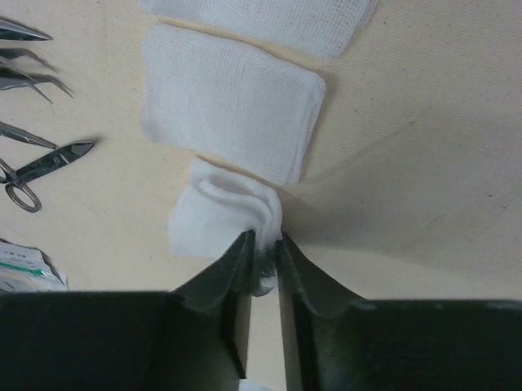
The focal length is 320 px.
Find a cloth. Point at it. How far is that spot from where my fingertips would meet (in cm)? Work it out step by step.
Where the fingertips would meet: at (264, 239), depth ≈ 14.9 cm
Cloth: at (223, 98), depth ≈ 12.0 cm
Forward = object depth - fingertip depth = 12.0 - 14.9 = -2.9 cm
Right of the fingertips ≈ -1.5 cm
Down from the fingertips ≈ -5.6 cm
Total distance = √(forward² + right² + down²) = √((-2.9)² + (-1.5)² + (-5.6)²) = 6.5 cm
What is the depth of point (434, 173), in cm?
11.0
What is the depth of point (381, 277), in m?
0.151
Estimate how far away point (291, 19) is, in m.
0.095
